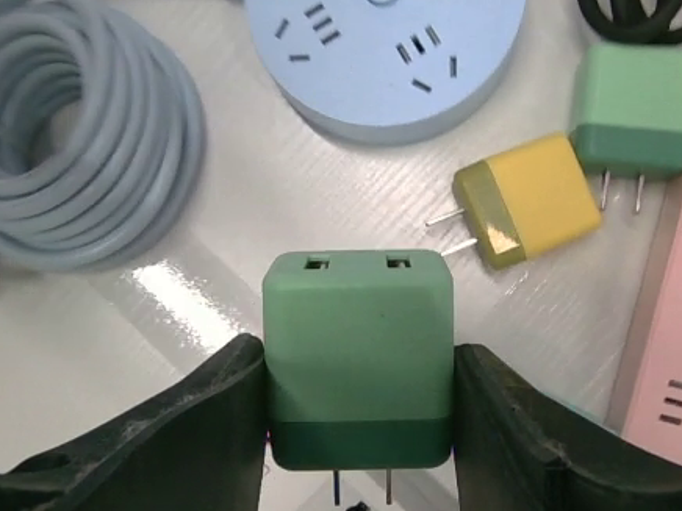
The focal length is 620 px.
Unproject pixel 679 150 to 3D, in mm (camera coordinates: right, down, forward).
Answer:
(123, -38, 218)

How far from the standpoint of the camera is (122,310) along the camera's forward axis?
27.2 cm

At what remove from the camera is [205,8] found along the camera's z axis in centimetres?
27.4

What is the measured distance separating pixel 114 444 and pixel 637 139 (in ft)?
0.678

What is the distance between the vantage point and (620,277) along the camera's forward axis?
0.242m

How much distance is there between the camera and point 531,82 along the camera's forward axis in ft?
0.826

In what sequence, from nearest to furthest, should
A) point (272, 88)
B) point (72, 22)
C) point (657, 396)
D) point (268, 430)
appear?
point (268, 430) → point (657, 396) → point (72, 22) → point (272, 88)

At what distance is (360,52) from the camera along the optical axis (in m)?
0.233

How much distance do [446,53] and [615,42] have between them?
63 mm

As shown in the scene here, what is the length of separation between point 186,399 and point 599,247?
196 mm

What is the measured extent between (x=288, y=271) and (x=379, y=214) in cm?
13.3

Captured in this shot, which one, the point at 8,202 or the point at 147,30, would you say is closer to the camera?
the point at 8,202

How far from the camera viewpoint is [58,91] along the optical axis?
269mm

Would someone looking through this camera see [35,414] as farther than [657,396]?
Yes

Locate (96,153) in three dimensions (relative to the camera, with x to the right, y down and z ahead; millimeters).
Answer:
(-86, -36, 221)

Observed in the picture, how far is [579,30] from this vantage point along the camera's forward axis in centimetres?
25.0

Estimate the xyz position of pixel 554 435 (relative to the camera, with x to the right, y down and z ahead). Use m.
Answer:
(0.030, 0.025, 0.083)

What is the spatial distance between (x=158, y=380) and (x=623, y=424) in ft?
0.619

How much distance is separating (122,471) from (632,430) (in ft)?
0.647

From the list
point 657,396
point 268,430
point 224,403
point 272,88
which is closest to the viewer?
point 224,403

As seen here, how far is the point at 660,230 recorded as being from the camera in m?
0.232

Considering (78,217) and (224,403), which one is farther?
(78,217)

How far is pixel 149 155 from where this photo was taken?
9.27 inches
